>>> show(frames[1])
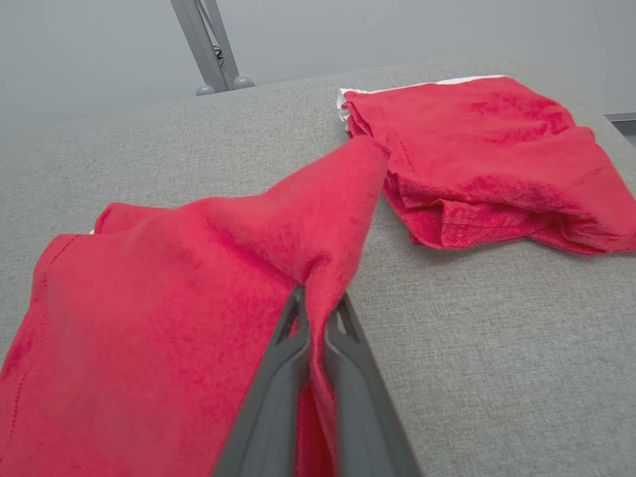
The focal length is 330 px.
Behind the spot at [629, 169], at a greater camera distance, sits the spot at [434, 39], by thirty-six centimetres.
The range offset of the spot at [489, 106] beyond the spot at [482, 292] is six centimetres.
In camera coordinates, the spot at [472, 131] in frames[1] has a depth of twenty-two centimetres.
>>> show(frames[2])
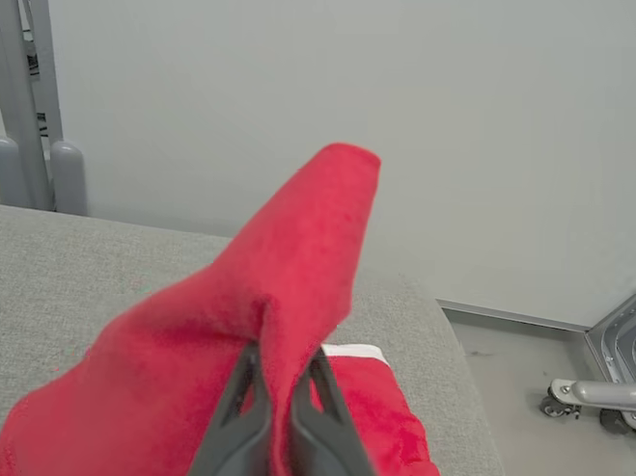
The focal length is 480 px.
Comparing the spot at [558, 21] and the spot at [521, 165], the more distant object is the spot at [521, 165].
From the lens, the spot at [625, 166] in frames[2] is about sixty-nine centimetres away.
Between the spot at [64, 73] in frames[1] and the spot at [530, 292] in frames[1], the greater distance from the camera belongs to the spot at [64, 73] in frames[1].
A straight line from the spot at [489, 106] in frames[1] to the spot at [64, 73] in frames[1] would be seventy-two centimetres long.
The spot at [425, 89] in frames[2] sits sixty centimetres from the camera.
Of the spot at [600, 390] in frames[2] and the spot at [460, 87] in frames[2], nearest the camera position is the spot at [460, 87] in frames[2].
